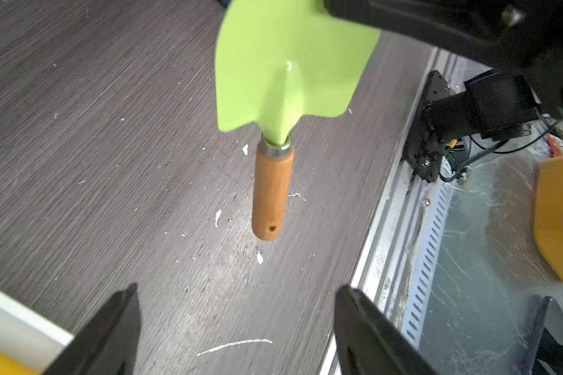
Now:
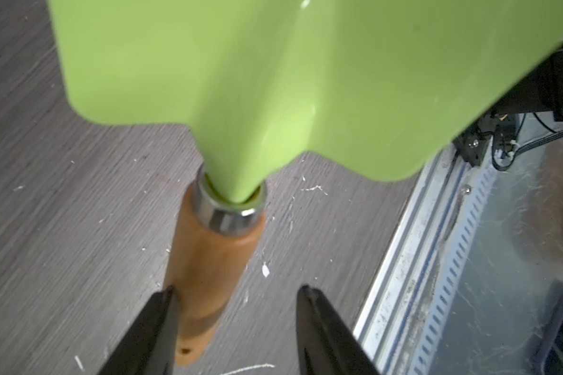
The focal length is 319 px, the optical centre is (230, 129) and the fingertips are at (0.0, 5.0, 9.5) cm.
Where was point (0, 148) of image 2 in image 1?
[71, 154]
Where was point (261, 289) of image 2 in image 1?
[257, 274]
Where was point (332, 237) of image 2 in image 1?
[312, 235]
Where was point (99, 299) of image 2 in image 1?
[134, 268]
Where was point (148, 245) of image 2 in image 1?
[169, 229]
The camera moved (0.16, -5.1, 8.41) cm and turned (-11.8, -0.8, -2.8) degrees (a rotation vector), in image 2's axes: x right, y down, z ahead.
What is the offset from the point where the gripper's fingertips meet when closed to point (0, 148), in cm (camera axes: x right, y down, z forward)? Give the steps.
In image 1: (71, 154)
Lens distortion: small
Corrected for the turn = (71, 154) rotated by (11.8, 0.8, 2.8) degrees = (76, 80)
Shift in x = 76 - 0 = 76 px
Pixels from centre = 76 - 230 = -154 px
Depth = (focal length * move right - pixels from centre * move ahead) / shift = (319 * 0.16 - (-154) * 8.41) / 76 = (51.04 - (-1295.14)) / 76 = 1346.18 / 76 = 17.7 cm
Right of the camera = (x - centre x) * depth / focal length = (0 - 230) * 17.7 / 319 = -12.8 cm
Down from the camera = (y - centre y) * depth / focal length = (148 - 129) * 17.7 / 319 = 1.1 cm
From the fingertips = (right, down, depth) - fingertips = (-12.8, 1.1, 17.7) - (0.0, 5.0, 9.5) = (-12.8, -3.9, 8.2) cm
Between the fingers? no
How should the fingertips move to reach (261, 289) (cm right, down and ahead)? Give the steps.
In image 1: (257, 274)
Lens distortion: small
Corrected for the turn = (257, 274) rotated by (11.8, 0.8, 2.8) degrees = (254, 202)
Shift in y = 202 - 289 = -87 px
Pixels from centre = 202 - 129 = 73 px
Depth = (focal length * move down - pixels from centre * move ahead) / shift = (319 * (-5.1) - 73 * 8.41) / (-87) = (-1626.9 - 613.93) / (-87) = -2240.83 / (-87) = 25.8 cm
Right of the camera ~ 2.5 cm
Down from the camera ~ 12.1 cm
From the fingertips = (right, down, depth) - fingertips = (2.5, 12.1, 25.8) - (0.0, 5.0, 9.5) = (2.5, 7.1, 16.3) cm
Between the fingers? no
